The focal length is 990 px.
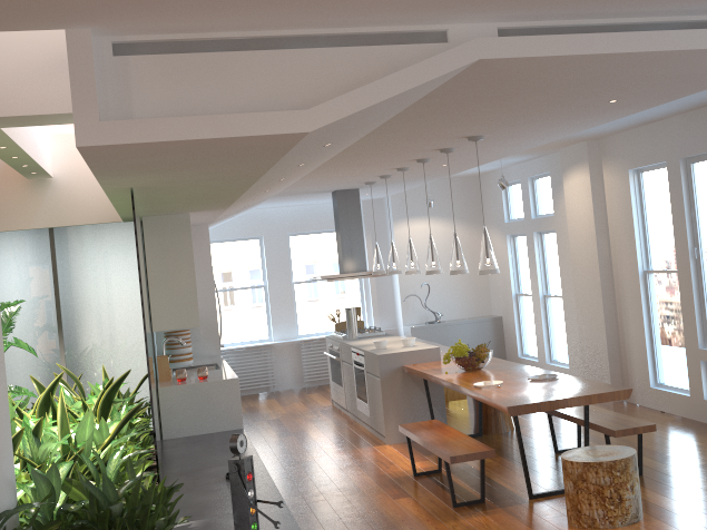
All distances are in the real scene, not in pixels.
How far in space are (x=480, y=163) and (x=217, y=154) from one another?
5.32m

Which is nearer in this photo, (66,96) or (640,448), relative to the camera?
(66,96)

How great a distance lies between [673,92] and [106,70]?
330 centimetres

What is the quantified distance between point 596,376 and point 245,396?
204 inches

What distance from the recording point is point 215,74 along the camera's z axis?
156 inches

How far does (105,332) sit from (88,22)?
578 centimetres

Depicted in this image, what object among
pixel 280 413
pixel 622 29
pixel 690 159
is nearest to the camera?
pixel 622 29

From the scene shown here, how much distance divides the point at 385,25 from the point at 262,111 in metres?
0.63

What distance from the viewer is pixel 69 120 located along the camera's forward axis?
505 cm

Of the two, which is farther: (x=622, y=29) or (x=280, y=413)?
(x=280, y=413)

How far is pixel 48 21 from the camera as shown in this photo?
3.61m

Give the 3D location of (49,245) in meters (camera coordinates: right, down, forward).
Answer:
(-2.69, -0.18, 9.02)

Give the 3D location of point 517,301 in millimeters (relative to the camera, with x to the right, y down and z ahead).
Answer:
(2170, 480, 12991)

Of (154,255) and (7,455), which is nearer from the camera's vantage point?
(7,455)

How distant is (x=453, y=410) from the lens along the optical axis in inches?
418

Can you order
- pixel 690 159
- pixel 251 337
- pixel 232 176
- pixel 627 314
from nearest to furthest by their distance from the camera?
pixel 232 176, pixel 690 159, pixel 627 314, pixel 251 337

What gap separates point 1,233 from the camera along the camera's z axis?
894 cm

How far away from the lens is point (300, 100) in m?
4.04

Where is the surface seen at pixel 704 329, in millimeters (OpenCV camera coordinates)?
(3068, 563, 8467)

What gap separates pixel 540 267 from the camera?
12047mm

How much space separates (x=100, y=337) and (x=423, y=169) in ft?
11.0

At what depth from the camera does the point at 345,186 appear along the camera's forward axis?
10.9 m

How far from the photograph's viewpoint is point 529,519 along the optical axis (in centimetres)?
621
